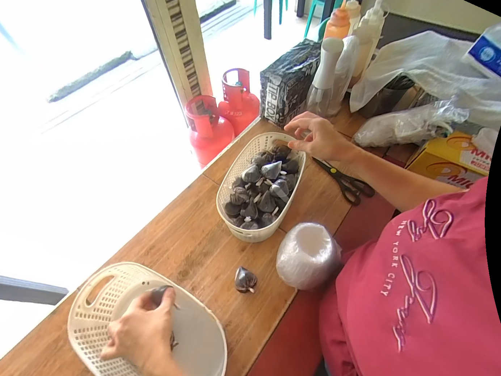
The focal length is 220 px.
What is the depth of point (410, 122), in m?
0.570
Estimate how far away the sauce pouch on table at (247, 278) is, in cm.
48.9
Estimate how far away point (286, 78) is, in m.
0.666
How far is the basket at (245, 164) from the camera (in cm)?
57.2
